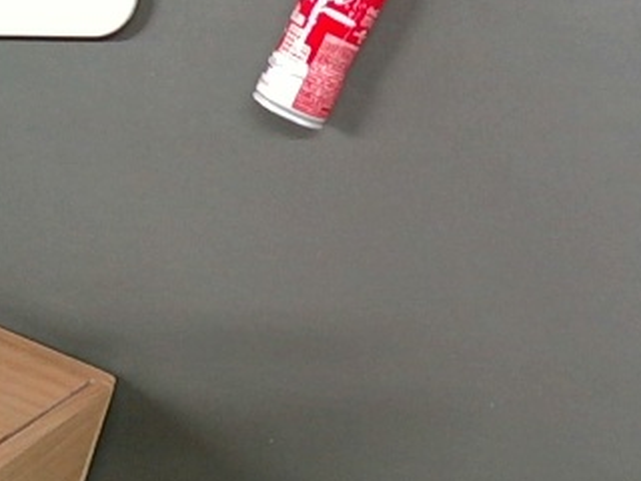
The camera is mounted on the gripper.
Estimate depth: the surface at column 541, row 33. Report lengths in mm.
519 millimetres from the camera.

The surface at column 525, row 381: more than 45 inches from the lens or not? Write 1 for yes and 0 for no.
0

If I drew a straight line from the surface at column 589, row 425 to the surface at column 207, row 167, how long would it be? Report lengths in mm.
I'd say 350 millimetres.

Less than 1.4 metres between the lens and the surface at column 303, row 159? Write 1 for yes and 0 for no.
1

